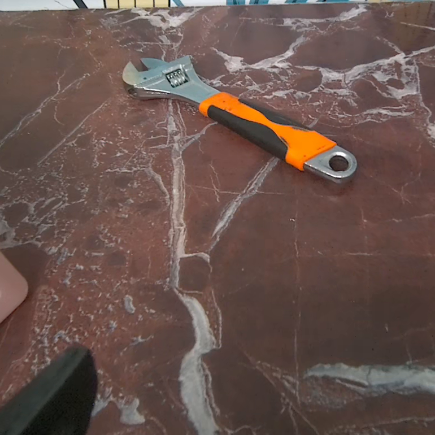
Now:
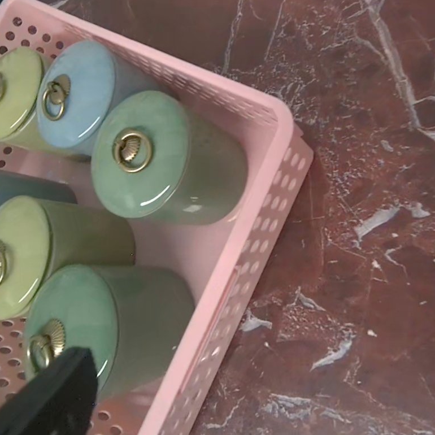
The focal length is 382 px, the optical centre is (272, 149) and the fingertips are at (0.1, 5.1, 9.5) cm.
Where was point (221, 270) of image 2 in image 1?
out of view
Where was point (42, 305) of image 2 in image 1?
out of view
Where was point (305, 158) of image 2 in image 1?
[4, 292]
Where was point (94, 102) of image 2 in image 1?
out of view
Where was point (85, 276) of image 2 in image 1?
out of view
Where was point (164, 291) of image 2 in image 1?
out of view
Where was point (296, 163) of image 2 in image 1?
out of view
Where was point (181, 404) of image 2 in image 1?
out of view
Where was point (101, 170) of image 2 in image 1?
out of view
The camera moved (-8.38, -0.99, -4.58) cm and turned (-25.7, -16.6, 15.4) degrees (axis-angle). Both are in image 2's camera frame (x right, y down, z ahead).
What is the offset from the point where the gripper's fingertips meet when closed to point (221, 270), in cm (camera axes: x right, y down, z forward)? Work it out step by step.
Match in image 1: out of view, so can't triangulate
Depth by eye ≈ 20.9 cm
Right of the camera ≈ -2.8 cm
Down from the camera ≈ 6.2 cm
Offset = (right, down, depth) − fingertips = (-2.8, 6.2, 20.9) − (0.1, 5.1, 9.5) = (-2.9, 1.1, 11.4) cm
Would closing now pinch that exact spot? no
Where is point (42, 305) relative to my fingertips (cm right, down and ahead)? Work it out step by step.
Match in image 1: out of view, so can't triangulate
Depth by eye ≈ 24.6 cm
Right of the camera ≈ -14.9 cm
Down from the camera ≈ 9.4 cm
Offset = (right, down, depth) − fingertips = (-14.9, 9.4, 24.6) − (0.1, 5.1, 9.5) = (-15.0, 4.3, 15.1) cm
Would closing now pinch that exact spot? no
